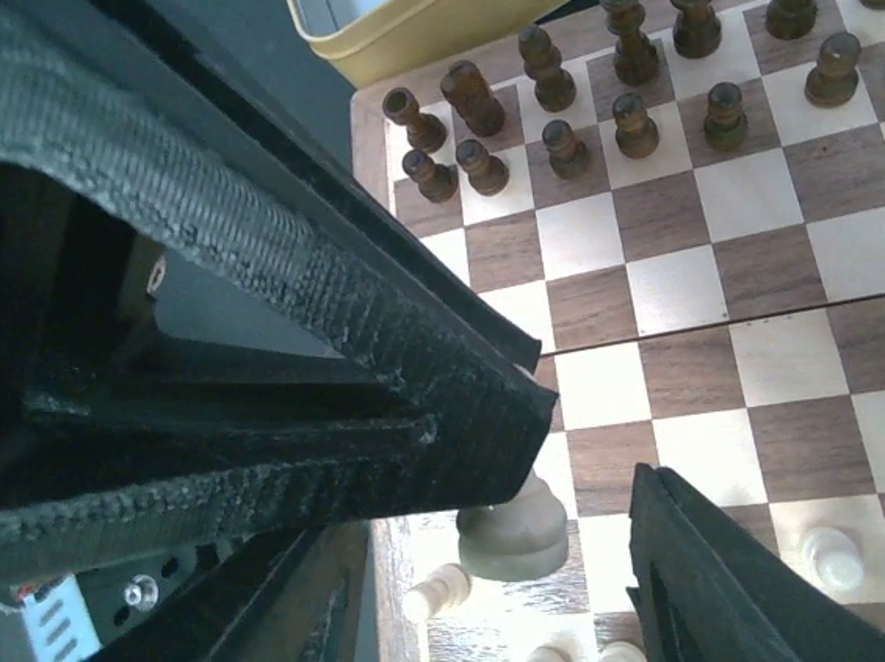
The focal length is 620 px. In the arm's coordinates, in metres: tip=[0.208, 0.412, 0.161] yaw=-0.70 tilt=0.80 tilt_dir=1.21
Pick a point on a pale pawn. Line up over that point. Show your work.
Pale pawn: at (512, 540)
Going straight down, the gripper lands at: (498, 501)
Offset right in the image ≈ 0.006 m
Offset up in the image ≈ -0.004 m
Image right, in the arm's axes = (cos(yaw), sin(yaw)) = (cos(-0.70), sin(-0.70)) = (0.765, -0.644)
Image up, in the arm's axes = (-sin(yaw), cos(yaw)) = (0.644, 0.765)
Move = offset right × image right + offset up × image up = 0.006 × (0.765, -0.644) + (-0.004) × (0.644, 0.765) = (0.002, -0.007) m
Target = tip + move = (0.208, 0.412) + (0.002, -0.007) = (0.210, 0.405) m
Distance to move = √(0.002² + (-0.007)²) = 0.007 m
Lined up before moving (within 0.02 m)? 0.007 < 0.02, so yes
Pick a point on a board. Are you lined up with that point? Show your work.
Board: at (757, 316)
Going straight down, the gripper lands at: (498, 501)
Offset right in the image ≈ 0.049 m
Offset up in the image ≈ 0.053 m
Image right, in the arm's axes = (cos(yaw), sin(yaw)) = (cos(-0.70), sin(-0.70)) = (0.765, -0.644)
Image up, in the arm's axes = (-sin(yaw), cos(yaw)) = (0.644, 0.765)
Move = offset right × image right + offset up × image up = 0.049 × (0.765, -0.644) + 0.053 × (0.644, 0.765) = (0.072, 0.009) m
Target = tip + move = (0.208, 0.412) + (0.072, 0.009) = (0.280, 0.421) m
Distance to move = √(0.072² + 0.009²) = 0.073 m
Lined up (within 0.02 m)? 0.073 ≥ 0.02, so no
